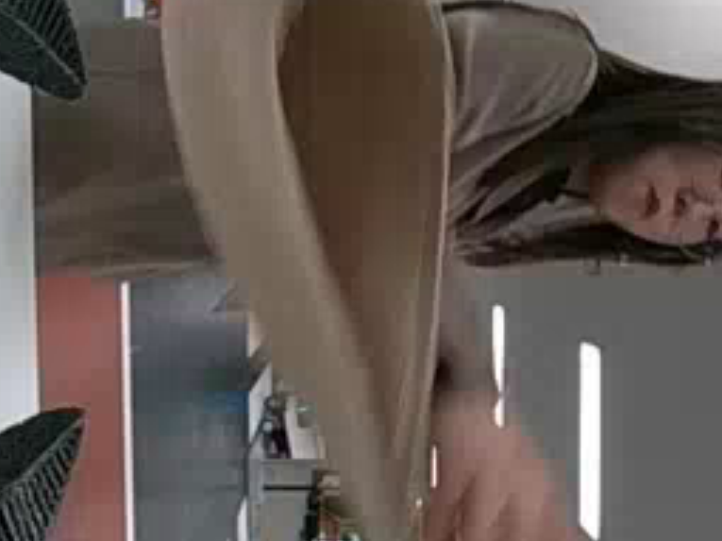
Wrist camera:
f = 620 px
Depth reading at the point at <528, 335>? Use a full sentence.
Along the camera's viewing axis, the point at <528, 335> is 18.1 ft out.
Say which is more distant from the camera: the point at <142, 372> or the point at <208, 355>. Use a full sentence.
Given the point at <142, 372> and the point at <208, 355>, the farther one from the lens is the point at <208, 355>.
what is distance of the point at <644, 482> to the camera
Use a full sentence.
The point at <644, 482> lies at roughly 11.3 ft from the camera.
